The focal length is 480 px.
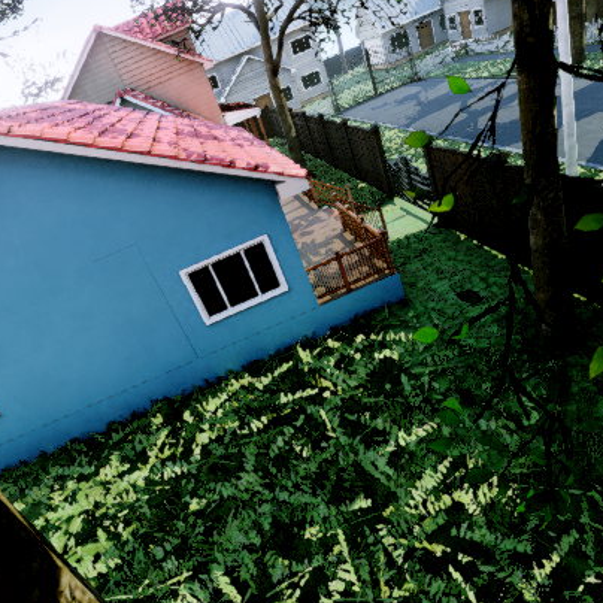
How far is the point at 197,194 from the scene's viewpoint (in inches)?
369

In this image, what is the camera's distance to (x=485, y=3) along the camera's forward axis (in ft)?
125

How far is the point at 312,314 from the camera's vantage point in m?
11.1

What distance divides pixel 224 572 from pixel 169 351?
493cm

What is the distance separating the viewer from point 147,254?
31.5 ft

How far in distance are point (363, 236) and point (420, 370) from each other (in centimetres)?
450

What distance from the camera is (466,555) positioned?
19.5 feet

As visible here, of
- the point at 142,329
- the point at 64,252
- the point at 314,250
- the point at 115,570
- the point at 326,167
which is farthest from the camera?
the point at 326,167

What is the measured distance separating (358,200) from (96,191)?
11.4 meters

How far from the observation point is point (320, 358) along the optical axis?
10.8 metres

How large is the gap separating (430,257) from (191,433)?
7.56 meters

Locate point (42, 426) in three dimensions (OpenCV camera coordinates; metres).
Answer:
(-5.96, 2.86, 10.59)

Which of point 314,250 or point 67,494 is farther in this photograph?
point 314,250

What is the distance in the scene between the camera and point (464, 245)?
12950 millimetres

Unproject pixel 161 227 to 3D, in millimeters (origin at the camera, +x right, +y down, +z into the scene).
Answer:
(-2814, -1477, 9456)

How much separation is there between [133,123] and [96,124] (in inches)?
83.4

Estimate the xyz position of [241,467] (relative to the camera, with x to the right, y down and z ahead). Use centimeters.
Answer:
(-112, 305, 862)

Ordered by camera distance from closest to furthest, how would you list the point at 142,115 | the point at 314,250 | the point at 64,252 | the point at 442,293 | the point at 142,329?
the point at 64,252 < the point at 142,329 < the point at 442,293 < the point at 314,250 < the point at 142,115

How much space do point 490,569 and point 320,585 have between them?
2268mm

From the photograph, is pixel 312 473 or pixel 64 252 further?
pixel 64 252

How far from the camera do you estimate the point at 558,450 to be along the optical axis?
6924 mm

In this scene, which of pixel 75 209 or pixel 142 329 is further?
pixel 142 329

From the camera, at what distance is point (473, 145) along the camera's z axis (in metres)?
2.48
